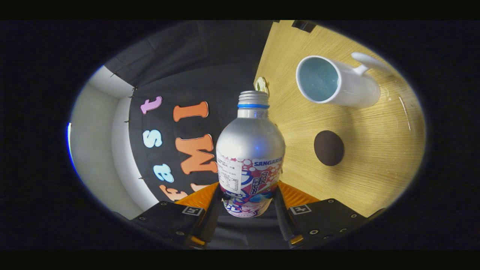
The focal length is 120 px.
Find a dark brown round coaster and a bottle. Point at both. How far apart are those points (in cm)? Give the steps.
Dark brown round coaster: pixel (327, 143), depth ≈ 18.6 cm
Bottle: pixel (250, 143), depth ≈ 9.3 cm
Difference across the image ≈ 14.9 cm
Depth difference = 18.6 - 9.3 = 9.3 cm
Distance = sqrt(difference across the image^2 + depth difference^2) = sqrt(14.9^2 + 9.3^2) = 17.6 cm
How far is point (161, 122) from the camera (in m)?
0.725
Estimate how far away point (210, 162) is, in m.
0.771
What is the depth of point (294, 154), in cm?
33.6
